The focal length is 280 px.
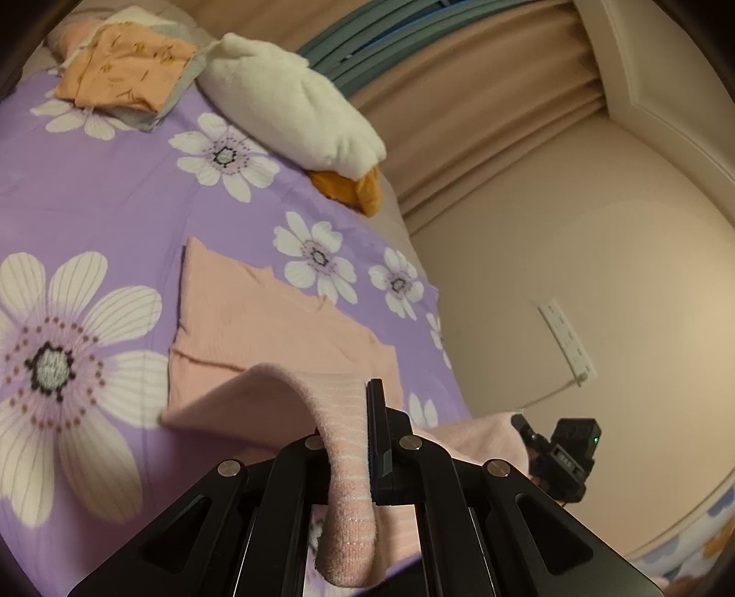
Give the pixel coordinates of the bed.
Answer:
[115,198]

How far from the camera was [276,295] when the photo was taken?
39.7cm

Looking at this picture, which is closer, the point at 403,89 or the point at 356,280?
the point at 356,280

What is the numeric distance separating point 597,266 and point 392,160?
3.885ft

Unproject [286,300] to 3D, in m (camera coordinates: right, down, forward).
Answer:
(-0.119, -0.023, 0.411)

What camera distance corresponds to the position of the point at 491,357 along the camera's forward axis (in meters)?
1.208

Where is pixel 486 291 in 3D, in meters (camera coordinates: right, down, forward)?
(0.604, -0.121, 1.339)

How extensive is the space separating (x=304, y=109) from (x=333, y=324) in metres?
0.446

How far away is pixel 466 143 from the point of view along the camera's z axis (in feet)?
4.339

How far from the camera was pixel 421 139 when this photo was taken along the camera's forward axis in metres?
1.286

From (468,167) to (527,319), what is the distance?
3.101ft

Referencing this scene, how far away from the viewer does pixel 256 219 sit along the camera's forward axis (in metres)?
0.476

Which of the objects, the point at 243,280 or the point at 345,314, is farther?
the point at 345,314

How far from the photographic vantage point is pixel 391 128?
4.000ft

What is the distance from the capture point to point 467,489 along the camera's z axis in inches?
2.60

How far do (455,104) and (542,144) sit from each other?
0.721 m

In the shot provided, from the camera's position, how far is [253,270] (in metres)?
0.390

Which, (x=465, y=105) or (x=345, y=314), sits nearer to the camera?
(x=345, y=314)
